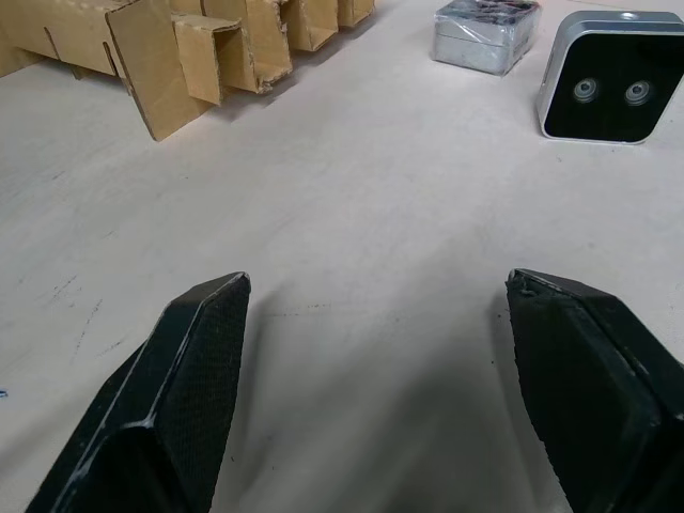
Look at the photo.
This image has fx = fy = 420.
- the point at (58,417) z distance from camera: 10 cm
- the point at (175,118) → the point at (134,361) length: 16 cm
- the point at (21,233) depth value: 15 cm
